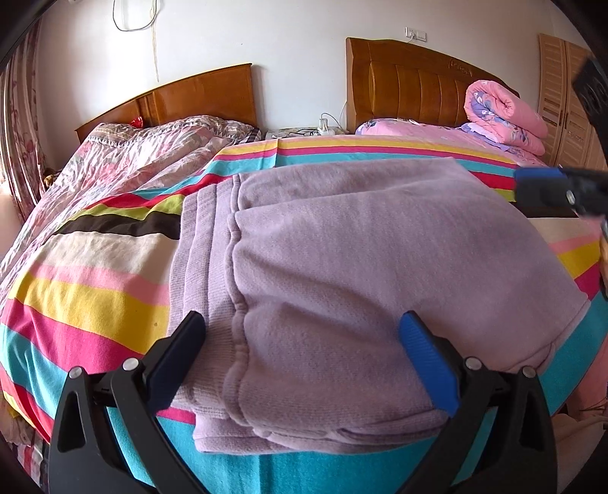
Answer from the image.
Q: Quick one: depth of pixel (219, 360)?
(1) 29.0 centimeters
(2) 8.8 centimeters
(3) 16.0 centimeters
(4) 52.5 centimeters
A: (2)
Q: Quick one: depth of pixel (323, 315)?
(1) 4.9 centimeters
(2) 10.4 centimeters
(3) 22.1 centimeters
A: (2)
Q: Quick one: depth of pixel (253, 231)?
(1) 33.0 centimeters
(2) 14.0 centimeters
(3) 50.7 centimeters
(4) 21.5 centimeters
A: (2)
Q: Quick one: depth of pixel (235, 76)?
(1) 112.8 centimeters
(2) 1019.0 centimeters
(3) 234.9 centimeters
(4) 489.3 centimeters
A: (1)
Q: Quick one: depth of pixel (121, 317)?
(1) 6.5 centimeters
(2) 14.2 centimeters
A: (2)
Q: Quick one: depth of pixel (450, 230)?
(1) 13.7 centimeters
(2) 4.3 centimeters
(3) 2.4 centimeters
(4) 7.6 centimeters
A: (1)
